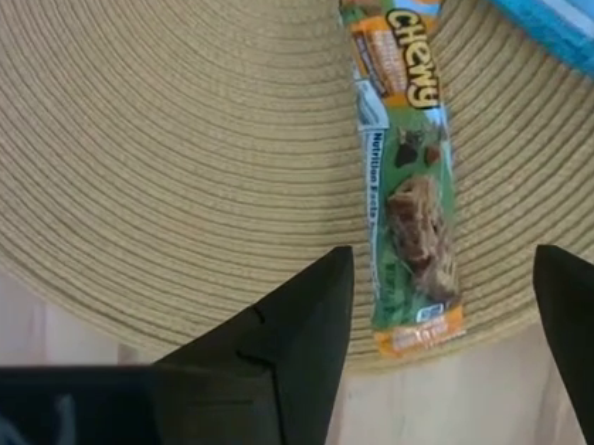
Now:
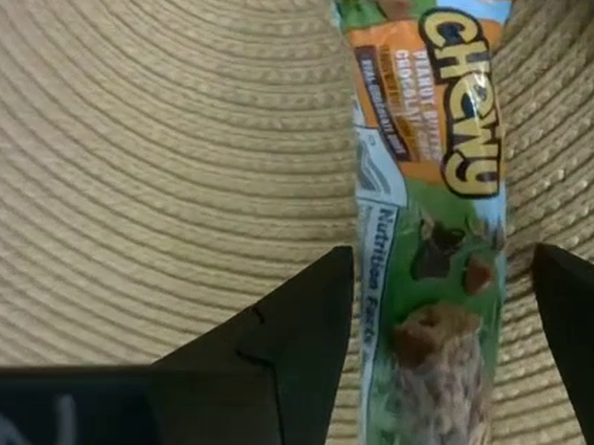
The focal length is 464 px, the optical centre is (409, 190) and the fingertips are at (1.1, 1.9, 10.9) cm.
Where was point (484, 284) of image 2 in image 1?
[437, 159]
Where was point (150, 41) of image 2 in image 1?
[223, 50]
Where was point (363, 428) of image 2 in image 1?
[375, 266]
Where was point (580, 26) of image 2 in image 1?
[482, 17]
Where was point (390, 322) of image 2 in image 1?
[385, 197]
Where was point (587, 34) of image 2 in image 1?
[487, 21]
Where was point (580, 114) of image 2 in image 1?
[489, 67]
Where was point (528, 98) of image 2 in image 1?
[457, 61]
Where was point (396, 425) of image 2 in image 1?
[395, 259]
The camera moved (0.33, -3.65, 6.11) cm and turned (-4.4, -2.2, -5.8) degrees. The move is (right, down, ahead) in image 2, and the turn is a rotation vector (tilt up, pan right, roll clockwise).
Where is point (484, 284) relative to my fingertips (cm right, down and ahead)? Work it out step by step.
Match in image 1: (437, 159)
Lens distortion: small
With the camera's turn undone = (437, 159) rotated by (4.4, 2.2, 5.8) degrees = (460, 127)
Parallax in y = 127 − 284 = -157 px
Pixels from centre = 127 − 190 = -63 px
Depth = (focal length × move down − pixels from centre × move ahead) / parallax = (464 × (-3.65) − (-63) × 6.11) / (-157) = (-1693.6 − (-384.93)) / (-157) = -1308.67 / (-157) = 8.3 cm
Right of the camera = (x − centre x) × depth / focal length = (484 − 409) × 8.3 / 464 = 1.3 cm
Down from the camera = (y − centre y) × depth / focal length = (284 − 190) × 8.3 / 464 = 1.7 cm
From the fingertips = (right, down, depth) − fingertips = (1.3, 1.7, 8.3) − (1.1, 1.9, 10.9) = (0.2, -0.2, -2.6) cm
Between the fingers? maybe
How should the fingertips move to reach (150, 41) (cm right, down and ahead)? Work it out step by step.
Match in image 1: (223, 50)
Lens distortion: small
With the camera's turn undone = (223, 50) rotated by (4.4, 2.2, 5.8) degrees = (255, -5)
Parallax in x = 255 − 150 = 105 px
Pixels from centre = 255 − 409 = -154 px
Depth = (focal length × move right − pixels from centre × move ahead) / parallax = (464 × 0.33 − (-154) × 6.11) / 105 = (153.12 − (-940.94)) / 105 = 1094.06 / 105 = 10.4 cm
Right of the camera = (x − centre x) × depth / focal length = (150 − 409) × 10.4 / 464 = -5.8 cm
Down from the camera = (y − centre y) × depth / focal length = (41 − 190) × 10.4 / 464 = -3.3 cm
From the fingertips = (right, down, depth) − fingertips = (-5.8, -3.3, 10.4) − (1.1, 1.9, 10.9) = (-6.9, -5.2, -0.5) cm
Between the fingers? no
